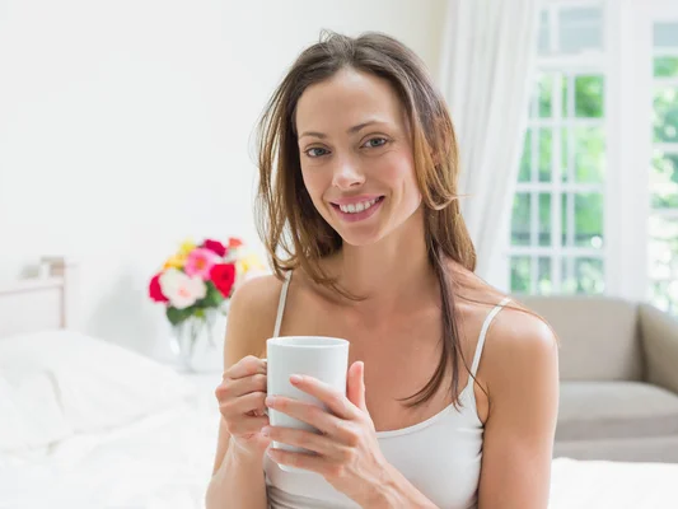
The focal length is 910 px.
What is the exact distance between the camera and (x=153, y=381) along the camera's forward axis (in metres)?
2.60

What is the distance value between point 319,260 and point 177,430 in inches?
46.2

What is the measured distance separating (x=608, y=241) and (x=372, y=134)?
357 cm

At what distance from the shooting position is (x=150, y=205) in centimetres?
333

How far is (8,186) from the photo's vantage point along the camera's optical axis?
2.68 meters

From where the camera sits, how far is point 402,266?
1.33m

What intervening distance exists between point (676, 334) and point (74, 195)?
7.96 ft

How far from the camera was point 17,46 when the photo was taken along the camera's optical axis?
2.72 meters

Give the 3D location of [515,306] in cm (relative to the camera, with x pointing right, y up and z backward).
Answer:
(25, -7, -128)

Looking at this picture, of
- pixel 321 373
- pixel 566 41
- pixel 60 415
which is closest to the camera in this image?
pixel 321 373

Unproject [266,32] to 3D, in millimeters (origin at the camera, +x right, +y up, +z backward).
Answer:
(-312, 954, -3921)

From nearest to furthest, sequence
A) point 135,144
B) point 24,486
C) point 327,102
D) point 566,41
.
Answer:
point 327,102
point 24,486
point 135,144
point 566,41

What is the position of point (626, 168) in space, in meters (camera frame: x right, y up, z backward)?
(1.41, 0.42, -4.45)

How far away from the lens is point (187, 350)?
129 inches

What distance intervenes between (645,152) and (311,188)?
11.9 ft

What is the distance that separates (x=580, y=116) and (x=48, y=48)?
2736mm

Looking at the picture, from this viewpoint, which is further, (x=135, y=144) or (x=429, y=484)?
(x=135, y=144)

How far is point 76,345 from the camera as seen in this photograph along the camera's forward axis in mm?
2512

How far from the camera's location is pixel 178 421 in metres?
2.49

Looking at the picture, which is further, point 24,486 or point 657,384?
point 657,384

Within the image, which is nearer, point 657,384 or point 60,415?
point 60,415

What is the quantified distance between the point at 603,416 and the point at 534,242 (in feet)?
4.49

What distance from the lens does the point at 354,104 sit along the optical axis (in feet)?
3.79
